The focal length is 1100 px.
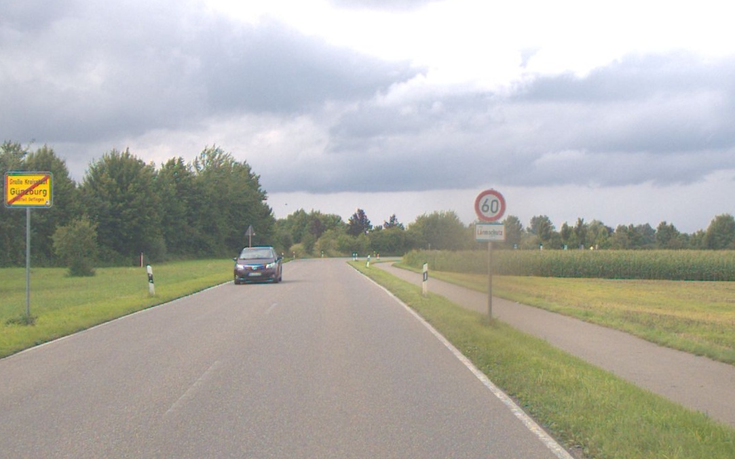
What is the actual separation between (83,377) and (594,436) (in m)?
6.24

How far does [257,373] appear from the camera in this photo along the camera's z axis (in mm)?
12483

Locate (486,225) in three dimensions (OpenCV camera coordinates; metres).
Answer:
(2.27, -0.07, 21.01)

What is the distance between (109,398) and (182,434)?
8.07ft

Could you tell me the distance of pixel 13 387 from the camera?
11621 millimetres

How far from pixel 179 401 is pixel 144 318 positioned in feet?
42.7

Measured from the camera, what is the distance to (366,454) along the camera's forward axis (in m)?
7.94

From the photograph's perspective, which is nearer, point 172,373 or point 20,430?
point 20,430

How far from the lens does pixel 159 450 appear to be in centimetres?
788

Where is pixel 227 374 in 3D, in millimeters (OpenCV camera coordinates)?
(-1600, 1581, 12481)

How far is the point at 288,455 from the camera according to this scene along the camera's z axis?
25.7ft

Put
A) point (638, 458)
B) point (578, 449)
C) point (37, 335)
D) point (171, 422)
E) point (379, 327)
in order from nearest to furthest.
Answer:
point (638, 458) → point (578, 449) → point (171, 422) → point (37, 335) → point (379, 327)

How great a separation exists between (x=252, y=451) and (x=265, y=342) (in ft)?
27.7

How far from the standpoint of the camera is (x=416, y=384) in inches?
465

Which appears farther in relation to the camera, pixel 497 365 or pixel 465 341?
pixel 465 341

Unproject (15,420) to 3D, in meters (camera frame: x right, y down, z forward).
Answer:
(-3.03, 1.56, 9.41)

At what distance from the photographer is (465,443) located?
8503 mm

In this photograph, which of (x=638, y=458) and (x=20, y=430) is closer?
(x=638, y=458)

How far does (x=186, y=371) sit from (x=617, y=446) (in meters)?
6.26

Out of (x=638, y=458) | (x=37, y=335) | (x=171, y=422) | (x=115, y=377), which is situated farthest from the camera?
(x=37, y=335)

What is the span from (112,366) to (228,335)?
4406 millimetres

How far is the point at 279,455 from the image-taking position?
25.7 feet

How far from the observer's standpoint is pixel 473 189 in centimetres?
2084
